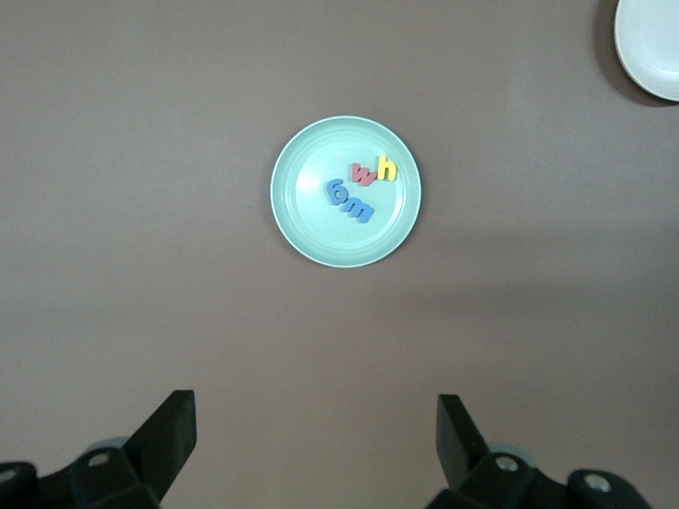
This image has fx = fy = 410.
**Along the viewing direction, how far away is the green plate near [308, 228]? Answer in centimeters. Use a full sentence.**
The camera is separated from the green plate near [308, 228] by 57.3 cm.

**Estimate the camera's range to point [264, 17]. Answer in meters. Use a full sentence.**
The distance from the camera to point [264, 17] is 0.541 m.

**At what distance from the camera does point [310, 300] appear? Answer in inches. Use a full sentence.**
The distance from the camera to point [310, 300] is 23.4 in.

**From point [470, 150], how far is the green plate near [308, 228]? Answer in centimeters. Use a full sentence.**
The estimated distance from the green plate near [308, 228] to point [470, 150] is 24.7 cm.

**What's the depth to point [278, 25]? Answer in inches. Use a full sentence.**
From the viewpoint of this photo, point [278, 25] is 21.4 in away.

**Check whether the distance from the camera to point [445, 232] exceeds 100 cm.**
No.

